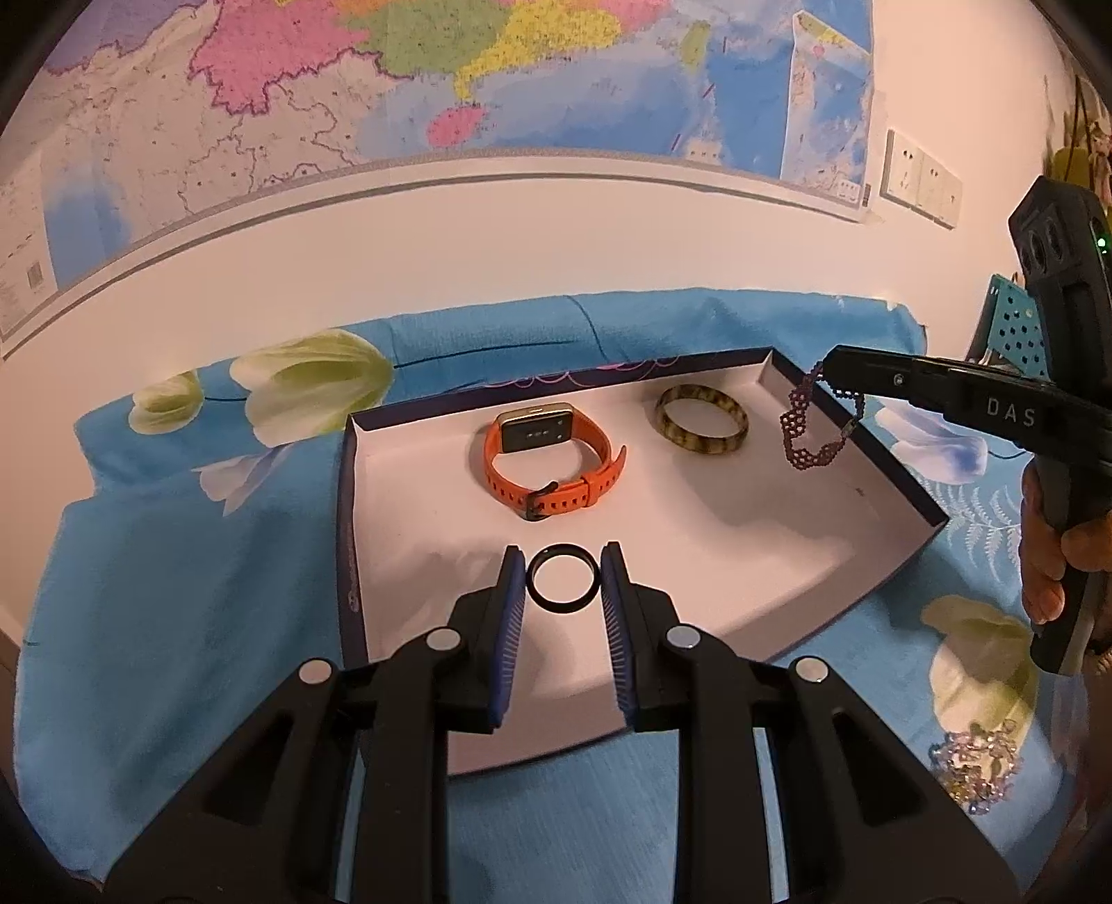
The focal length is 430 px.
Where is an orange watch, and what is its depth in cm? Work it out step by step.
Pixel: (546, 425)
Edge pixels: (495, 420), (596, 501)
Size in the image = √((596 − 495)² + (501 − 420)²) = 129 px
True size ≈ 6.7 cm
Distance = focal length × true size / size in the image = 430 × 6.7 / 129 = 22.3 cm
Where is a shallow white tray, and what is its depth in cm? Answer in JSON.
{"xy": [762, 551], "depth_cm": 19.1}
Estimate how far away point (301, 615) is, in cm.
15.3
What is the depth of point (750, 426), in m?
0.262
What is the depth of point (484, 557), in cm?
18.5
